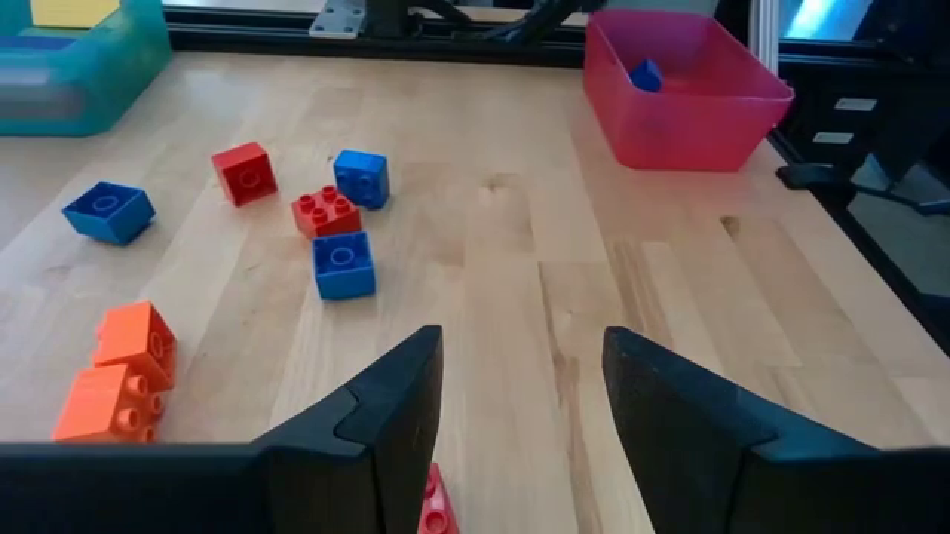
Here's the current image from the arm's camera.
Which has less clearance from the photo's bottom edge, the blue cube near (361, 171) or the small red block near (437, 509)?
the small red block
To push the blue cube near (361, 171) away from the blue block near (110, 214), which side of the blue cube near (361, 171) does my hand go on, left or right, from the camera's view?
left
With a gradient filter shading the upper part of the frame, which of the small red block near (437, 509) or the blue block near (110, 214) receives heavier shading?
the blue block
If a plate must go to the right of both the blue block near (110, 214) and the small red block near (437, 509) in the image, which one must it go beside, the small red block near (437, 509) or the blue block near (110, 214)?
the small red block
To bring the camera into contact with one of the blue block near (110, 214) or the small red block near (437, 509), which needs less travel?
the small red block
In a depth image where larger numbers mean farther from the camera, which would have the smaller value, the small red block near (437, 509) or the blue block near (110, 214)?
the small red block
